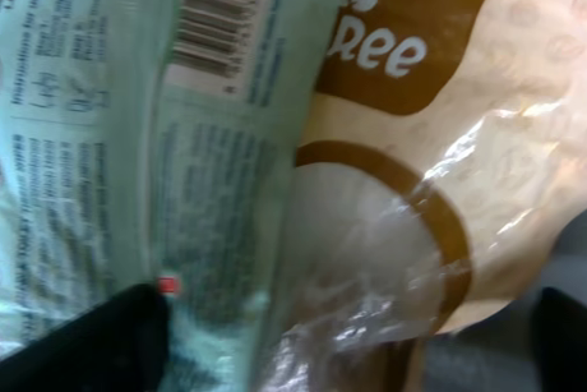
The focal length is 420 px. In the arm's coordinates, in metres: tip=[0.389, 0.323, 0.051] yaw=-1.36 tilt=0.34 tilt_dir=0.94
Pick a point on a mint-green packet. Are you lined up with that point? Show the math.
Mint-green packet: pixel (151, 46)
Going straight down, the gripper lands at: (333, 309)
Gap right in the image ≈ -0.032 m
Gap up in the image ≈ 0.058 m
Image right, in the arm's axes = (cos(yaw), sin(yaw)) = (cos(-1.36), sin(-1.36)) = (0.209, -0.978)
Image up, in the arm's axes = (-sin(yaw), cos(yaw)) = (0.978, 0.209)
Move = gap right * image right + gap up * image up = -0.032 * (0.209, -0.978) + 0.058 * (0.978, 0.209) = (0.050, 0.043) m
Goal = tip + move = (0.389, 0.323) + (0.050, 0.043) = (0.439, 0.366) m
Length of the move = sqrt(0.050^2 + 0.043^2) = 0.066 m
Lined up (within 0.02 m)? 0.066 >= 0.02, so no
